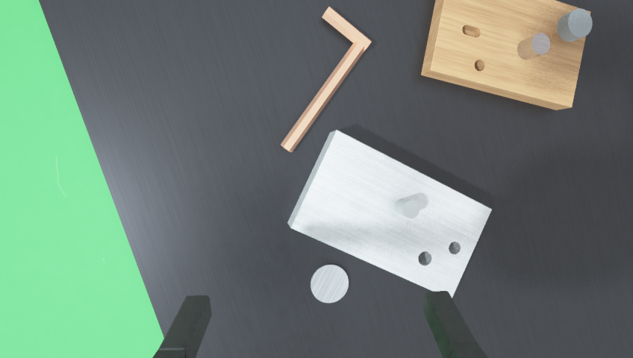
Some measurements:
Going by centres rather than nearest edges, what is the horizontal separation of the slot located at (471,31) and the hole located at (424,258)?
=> 13.9 cm.
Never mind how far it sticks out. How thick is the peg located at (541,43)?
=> 1.3 cm.
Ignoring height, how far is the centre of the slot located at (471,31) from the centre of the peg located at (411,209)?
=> 11.4 cm.
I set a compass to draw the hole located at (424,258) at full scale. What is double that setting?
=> 0.9 cm.
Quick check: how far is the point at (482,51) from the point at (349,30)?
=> 8.3 cm.
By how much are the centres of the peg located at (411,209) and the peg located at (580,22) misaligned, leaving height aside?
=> 15.9 cm.
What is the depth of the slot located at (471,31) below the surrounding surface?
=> 0.6 cm.
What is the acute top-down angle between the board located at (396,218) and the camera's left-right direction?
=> 26°.
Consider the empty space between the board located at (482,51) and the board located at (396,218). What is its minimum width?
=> 5.8 cm.
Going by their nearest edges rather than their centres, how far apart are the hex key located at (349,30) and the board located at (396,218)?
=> 1.2 cm.
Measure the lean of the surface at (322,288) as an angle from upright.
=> 90°.
